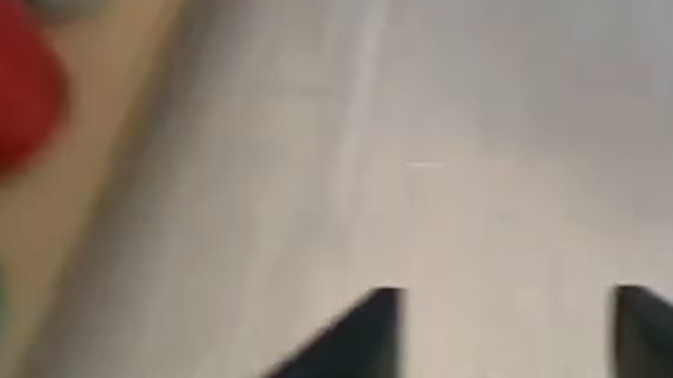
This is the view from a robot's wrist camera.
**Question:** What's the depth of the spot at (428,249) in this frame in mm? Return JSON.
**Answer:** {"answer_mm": 298}

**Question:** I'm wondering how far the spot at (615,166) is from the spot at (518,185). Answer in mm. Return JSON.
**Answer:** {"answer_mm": 41}

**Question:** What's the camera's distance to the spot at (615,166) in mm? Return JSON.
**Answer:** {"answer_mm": 303}

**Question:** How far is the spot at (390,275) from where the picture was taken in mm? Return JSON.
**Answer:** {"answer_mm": 295}

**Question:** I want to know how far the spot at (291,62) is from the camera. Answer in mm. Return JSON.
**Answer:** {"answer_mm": 361}

